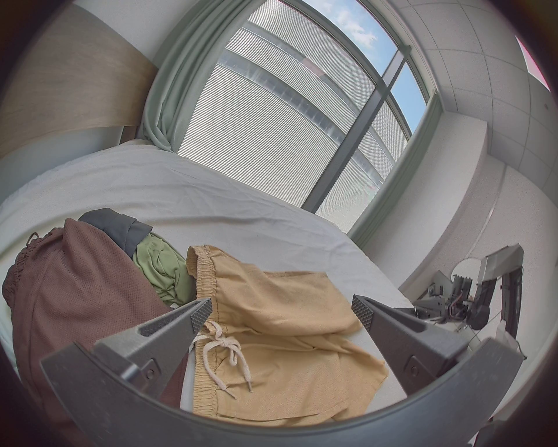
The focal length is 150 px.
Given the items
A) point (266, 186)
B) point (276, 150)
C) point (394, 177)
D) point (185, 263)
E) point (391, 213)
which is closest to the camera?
point (185, 263)

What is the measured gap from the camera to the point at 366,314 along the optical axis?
72 millimetres

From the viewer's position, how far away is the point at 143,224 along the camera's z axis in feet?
0.78

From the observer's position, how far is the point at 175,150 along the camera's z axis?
2.843ft

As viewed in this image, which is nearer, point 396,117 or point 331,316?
point 331,316

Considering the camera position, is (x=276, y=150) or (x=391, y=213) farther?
(x=391, y=213)

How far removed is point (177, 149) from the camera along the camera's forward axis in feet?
2.87

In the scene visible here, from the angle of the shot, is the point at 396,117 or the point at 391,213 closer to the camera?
the point at 396,117

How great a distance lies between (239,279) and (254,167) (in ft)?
3.75

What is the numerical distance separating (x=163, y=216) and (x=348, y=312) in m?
0.56

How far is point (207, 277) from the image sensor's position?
20.7cm

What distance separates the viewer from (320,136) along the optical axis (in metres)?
1.26

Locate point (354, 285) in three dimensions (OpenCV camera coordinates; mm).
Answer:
(338, 272, 590)

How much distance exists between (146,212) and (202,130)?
0.92 m

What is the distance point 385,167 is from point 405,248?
3.483 feet

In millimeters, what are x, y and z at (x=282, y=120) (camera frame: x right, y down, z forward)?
(37, -838, 1075)

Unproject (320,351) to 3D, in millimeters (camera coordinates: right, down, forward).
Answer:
(89, 264, 247)

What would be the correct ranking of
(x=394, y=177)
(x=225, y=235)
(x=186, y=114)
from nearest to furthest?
(x=225, y=235) < (x=186, y=114) < (x=394, y=177)

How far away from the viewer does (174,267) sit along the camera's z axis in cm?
21.7

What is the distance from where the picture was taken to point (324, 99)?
1.06 meters

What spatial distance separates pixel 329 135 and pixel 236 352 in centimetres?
161.7

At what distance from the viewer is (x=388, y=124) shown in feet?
4.26

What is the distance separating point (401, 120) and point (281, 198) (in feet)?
6.03
